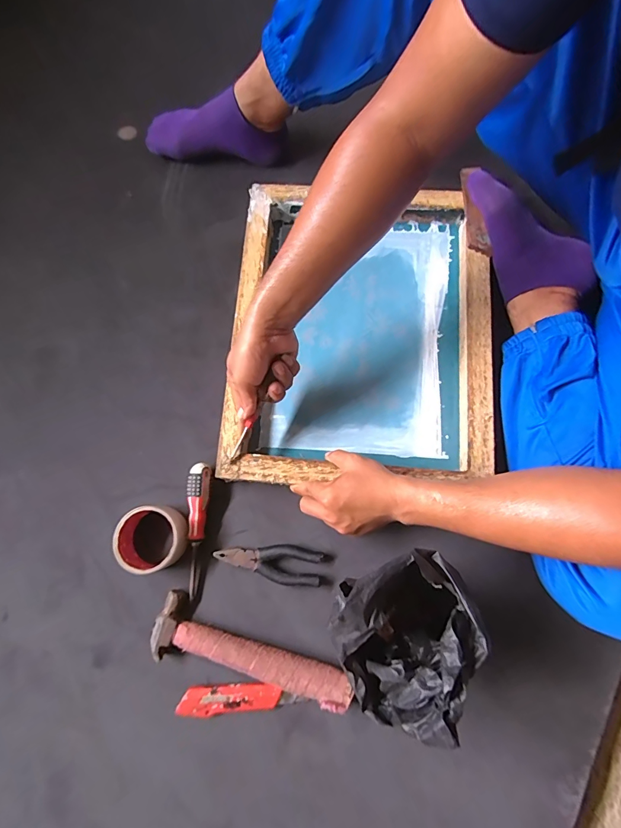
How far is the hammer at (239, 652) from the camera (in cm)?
50.6
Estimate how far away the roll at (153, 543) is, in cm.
53.9
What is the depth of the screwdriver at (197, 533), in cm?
54.8
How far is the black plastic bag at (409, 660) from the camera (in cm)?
43.3
